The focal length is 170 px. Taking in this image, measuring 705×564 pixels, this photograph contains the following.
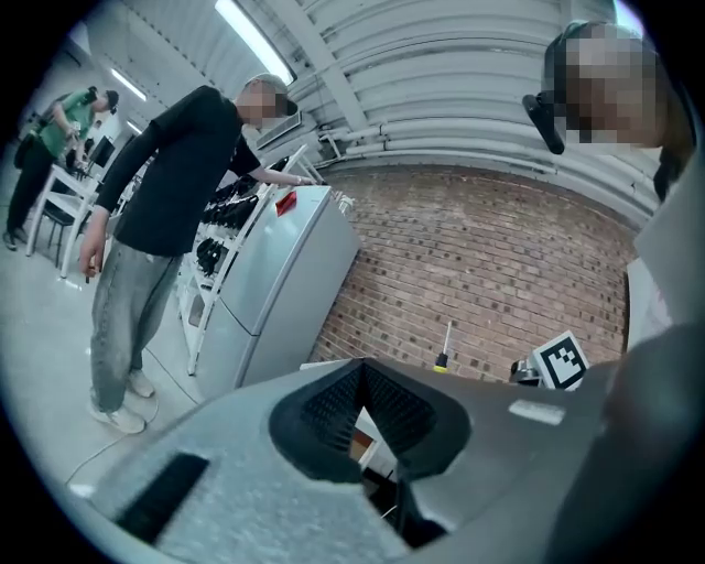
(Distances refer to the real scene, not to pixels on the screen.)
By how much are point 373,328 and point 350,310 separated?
22.2 cm

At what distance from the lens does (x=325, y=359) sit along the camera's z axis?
1.121 meters

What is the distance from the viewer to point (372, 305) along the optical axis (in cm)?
112.6

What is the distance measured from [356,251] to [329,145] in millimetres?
1457

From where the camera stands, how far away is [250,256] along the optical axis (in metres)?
0.872

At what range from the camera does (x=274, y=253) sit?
0.782 m

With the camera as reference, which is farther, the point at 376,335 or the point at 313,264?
the point at 376,335

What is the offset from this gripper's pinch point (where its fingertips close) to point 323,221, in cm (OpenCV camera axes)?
(-19.7, -35.4, 75.0)

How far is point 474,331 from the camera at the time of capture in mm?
810

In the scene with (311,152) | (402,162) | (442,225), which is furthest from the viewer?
(311,152)

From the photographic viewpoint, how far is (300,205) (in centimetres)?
84.1

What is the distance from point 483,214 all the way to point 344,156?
5.174ft

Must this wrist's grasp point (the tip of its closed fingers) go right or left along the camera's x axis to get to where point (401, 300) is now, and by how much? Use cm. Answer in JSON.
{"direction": "right", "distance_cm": 27.6}

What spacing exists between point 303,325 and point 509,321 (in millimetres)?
1228

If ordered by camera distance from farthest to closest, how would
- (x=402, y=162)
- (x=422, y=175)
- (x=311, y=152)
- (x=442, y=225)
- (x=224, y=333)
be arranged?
(x=311, y=152), (x=402, y=162), (x=422, y=175), (x=442, y=225), (x=224, y=333)

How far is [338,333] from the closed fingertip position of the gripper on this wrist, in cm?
111.3

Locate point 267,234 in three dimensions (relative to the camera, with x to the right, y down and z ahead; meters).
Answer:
(-0.528, -0.252, 0.875)

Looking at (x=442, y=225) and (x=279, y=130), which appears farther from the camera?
(x=279, y=130)

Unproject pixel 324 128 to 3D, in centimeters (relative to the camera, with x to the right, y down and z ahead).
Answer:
(-43.3, -191.1, 167.2)

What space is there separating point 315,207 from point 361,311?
732 mm

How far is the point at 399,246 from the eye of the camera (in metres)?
1.203

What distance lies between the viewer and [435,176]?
4.236 ft

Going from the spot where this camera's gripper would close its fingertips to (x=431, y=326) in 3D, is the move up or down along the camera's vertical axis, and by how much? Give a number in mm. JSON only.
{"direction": "down", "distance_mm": 242}

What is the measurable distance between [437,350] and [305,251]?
3.025 ft

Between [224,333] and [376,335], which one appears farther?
[376,335]

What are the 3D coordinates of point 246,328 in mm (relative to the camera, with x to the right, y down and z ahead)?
(-540, 249, 691)

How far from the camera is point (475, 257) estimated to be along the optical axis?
942 millimetres
